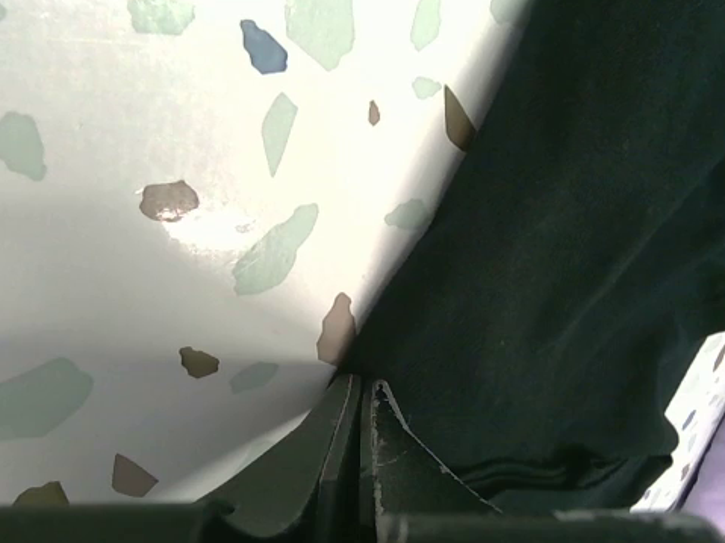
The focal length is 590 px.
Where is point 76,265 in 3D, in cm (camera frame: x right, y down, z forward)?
(-4.8, -0.1, 10.1)

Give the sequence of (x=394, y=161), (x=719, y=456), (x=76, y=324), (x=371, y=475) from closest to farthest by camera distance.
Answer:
(x=371, y=475) → (x=76, y=324) → (x=394, y=161) → (x=719, y=456)

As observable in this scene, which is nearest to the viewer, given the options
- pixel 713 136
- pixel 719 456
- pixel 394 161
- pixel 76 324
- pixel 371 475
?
pixel 371 475

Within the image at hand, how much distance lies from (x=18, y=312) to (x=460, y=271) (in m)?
0.097

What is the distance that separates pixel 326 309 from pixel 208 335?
0.095ft

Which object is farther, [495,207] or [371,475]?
[495,207]

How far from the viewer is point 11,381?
0.335 ft

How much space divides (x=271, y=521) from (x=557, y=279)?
0.130 meters

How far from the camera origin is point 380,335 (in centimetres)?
14.9

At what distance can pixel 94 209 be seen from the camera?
0.328ft

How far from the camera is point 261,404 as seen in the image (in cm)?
13.8

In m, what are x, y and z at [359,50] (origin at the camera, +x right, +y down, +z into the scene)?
(0.000, -0.044, 0.119)

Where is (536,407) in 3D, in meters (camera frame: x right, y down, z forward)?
(0.061, 0.048, 0.203)

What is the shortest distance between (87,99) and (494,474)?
17.6cm

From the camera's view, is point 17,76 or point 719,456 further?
point 719,456

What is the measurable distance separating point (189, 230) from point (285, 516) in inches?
2.42

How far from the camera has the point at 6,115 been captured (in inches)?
3.46

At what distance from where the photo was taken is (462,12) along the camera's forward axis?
0.130 meters

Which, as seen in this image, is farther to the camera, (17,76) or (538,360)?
(538,360)

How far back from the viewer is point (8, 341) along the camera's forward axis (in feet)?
0.326

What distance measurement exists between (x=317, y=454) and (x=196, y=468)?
0.053m

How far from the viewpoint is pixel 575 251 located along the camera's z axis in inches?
6.78

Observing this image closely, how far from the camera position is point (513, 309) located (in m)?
0.166
